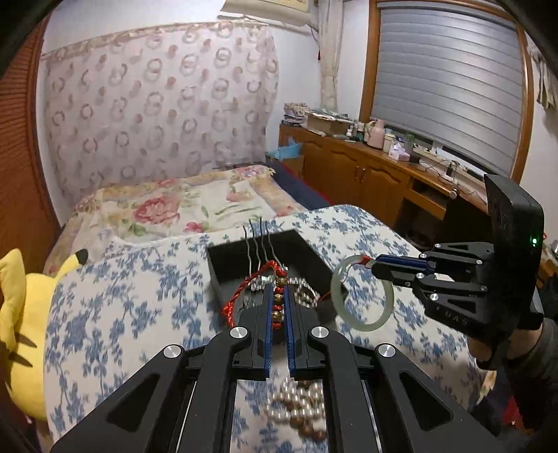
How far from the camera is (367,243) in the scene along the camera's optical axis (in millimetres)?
395

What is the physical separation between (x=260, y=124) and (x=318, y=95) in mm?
741

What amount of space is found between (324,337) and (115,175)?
7.078 feet

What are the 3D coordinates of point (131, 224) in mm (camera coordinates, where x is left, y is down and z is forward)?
(681, -58, 825)

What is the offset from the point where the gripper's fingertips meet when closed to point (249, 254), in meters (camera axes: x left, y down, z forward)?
(0.038, -0.012, 0.148)

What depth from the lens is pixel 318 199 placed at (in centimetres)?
115.3

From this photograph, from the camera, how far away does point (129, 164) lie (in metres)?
1.521

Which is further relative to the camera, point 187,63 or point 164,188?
point 187,63

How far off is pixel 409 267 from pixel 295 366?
0.507ft

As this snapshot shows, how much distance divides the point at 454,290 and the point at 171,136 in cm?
209.7

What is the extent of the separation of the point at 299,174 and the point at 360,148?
2.319ft

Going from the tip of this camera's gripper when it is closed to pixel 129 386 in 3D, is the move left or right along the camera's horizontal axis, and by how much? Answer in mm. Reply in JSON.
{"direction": "left", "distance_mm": 45}

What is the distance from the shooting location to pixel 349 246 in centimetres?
38.0

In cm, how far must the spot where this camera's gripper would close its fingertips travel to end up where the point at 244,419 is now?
14.3

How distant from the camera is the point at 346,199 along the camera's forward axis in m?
1.643

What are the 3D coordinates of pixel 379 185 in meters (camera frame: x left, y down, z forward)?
(-0.696, -0.362, 1.343)

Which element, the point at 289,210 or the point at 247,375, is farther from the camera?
the point at 289,210

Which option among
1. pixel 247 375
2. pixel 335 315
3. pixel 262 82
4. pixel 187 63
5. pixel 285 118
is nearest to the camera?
pixel 247 375

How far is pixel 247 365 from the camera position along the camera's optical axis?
0.203 feet

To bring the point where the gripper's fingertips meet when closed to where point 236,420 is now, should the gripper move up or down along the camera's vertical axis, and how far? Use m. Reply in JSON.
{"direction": "down", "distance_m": 0.139}

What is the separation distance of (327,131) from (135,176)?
5.818 feet

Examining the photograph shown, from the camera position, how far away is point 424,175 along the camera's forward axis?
109.5 centimetres

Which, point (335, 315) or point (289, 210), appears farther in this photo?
point (289, 210)

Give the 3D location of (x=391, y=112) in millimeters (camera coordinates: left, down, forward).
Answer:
(-995, -1108, 1474)

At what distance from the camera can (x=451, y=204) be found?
603mm

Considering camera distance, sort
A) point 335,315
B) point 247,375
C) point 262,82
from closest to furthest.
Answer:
point 247,375 < point 335,315 < point 262,82

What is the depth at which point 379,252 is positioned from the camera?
375 mm
